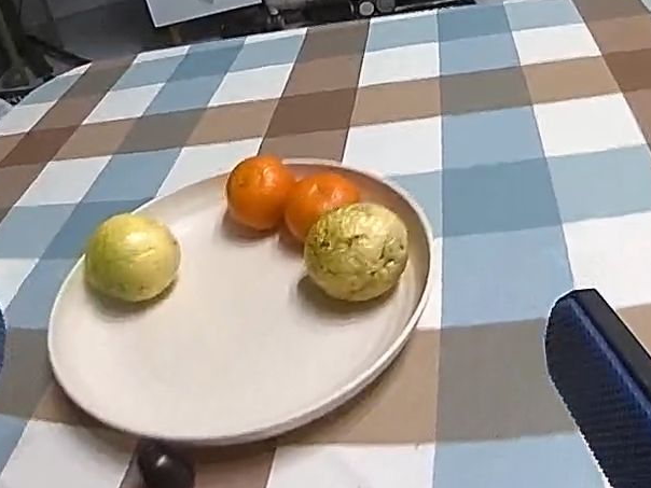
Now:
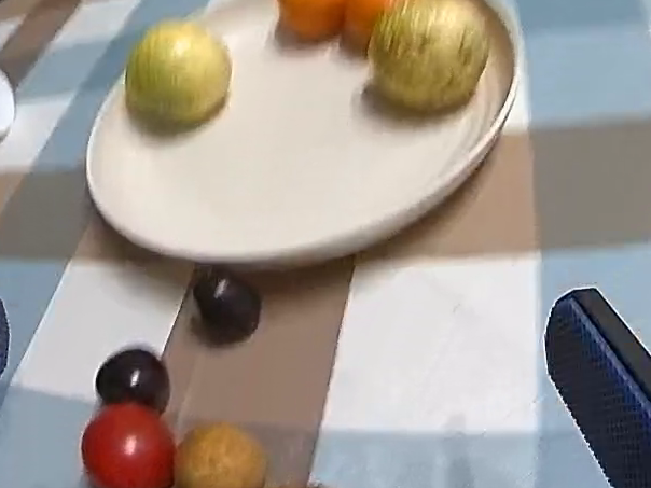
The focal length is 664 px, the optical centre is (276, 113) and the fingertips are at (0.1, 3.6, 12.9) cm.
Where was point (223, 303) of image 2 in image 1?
[163, 471]
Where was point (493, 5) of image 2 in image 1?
[417, 212]
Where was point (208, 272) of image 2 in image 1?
[150, 444]
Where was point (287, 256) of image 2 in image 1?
[218, 437]
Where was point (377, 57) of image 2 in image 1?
[310, 254]
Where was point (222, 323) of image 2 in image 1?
out of view
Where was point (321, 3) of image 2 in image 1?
[264, 201]
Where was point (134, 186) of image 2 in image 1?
[88, 361]
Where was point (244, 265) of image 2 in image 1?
[180, 442]
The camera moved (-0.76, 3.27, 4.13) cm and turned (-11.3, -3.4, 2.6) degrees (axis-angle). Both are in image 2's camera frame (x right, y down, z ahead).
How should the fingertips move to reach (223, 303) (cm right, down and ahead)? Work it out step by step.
Match in image 1: (163, 471)
Lens distortion: too large to triangulate
Depth by eye ≈ 23.1 cm
Right of the camera ≈ -1.9 cm
Down from the camera ≈ 6.8 cm
From the fingertips = (right, down, depth) − fingertips = (-1.9, 6.8, 23.1) − (0.1, 3.6, 12.9) = (-2.0, 3.2, 10.2) cm
If I closed now, would that point be between the fingertips? no
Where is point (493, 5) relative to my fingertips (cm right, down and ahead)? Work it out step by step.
Match in image 1: (417, 212)
Lens distortion: too large to triangulate
Depth by eye ≈ 29.6 cm
Right of the camera ≈ 10.2 cm
Down from the camera ≈ -5.1 cm
From the fingertips = (right, down, depth) − fingertips = (10.2, -5.1, 29.6) − (0.1, 3.6, 12.9) = (10.1, -8.7, 16.7) cm
If I closed now, would that point be between the fingertips? no
